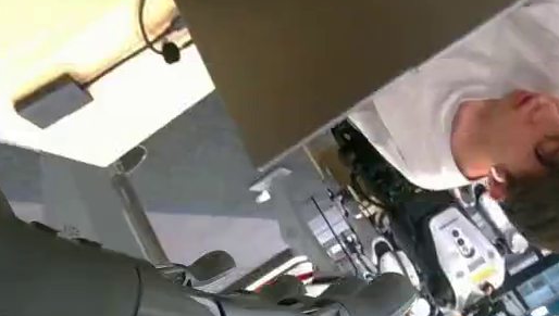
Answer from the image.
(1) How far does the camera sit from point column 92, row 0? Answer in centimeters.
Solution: 45 centimeters
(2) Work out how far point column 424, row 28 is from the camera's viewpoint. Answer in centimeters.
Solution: 33 centimeters
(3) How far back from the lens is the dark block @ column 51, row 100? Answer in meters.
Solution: 0.52 meters
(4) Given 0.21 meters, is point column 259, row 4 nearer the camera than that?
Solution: no
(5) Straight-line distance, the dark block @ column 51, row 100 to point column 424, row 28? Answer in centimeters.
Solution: 40 centimeters
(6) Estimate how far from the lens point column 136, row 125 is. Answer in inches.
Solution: 27 inches
